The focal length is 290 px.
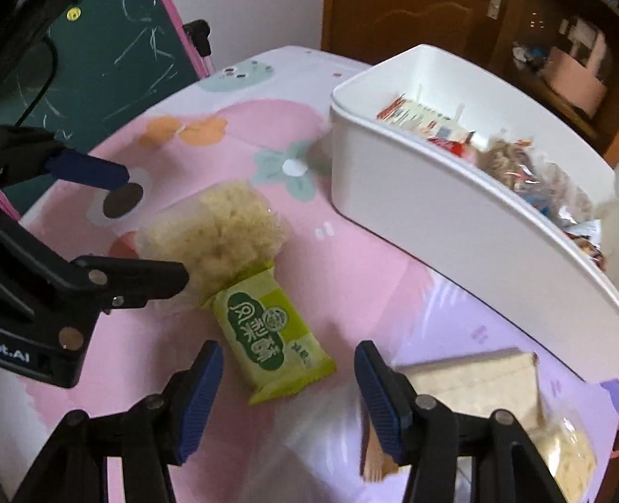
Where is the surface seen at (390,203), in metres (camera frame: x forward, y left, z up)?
(0.163, -0.048, 0.029)

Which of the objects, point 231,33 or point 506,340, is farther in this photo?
point 231,33

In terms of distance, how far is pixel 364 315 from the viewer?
0.543 feet

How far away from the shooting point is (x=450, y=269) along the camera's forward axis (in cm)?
17.2

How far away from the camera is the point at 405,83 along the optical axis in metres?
0.242

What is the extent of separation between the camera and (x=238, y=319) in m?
0.138

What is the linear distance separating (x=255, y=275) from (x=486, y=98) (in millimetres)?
324

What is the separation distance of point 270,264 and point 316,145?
5.42 inches

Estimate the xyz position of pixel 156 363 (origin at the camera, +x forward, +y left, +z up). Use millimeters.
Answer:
(140, 89, -65)

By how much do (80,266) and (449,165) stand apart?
15.5 cm

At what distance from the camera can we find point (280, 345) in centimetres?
13.5

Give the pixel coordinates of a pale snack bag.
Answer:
[567, 454]

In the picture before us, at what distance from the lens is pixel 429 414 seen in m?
0.069

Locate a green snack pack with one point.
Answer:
(271, 329)

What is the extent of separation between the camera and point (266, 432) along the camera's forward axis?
0.125 m

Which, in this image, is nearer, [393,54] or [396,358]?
[396,358]

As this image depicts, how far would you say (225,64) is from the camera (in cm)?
88.9

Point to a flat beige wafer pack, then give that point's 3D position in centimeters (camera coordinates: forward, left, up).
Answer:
[474, 385], at (13.0, -9.6, -7.3)

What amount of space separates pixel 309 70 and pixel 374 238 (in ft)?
1.000

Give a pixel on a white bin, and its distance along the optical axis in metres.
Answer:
[450, 222], 0.143 metres

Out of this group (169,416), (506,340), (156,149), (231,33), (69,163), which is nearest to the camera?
(169,416)
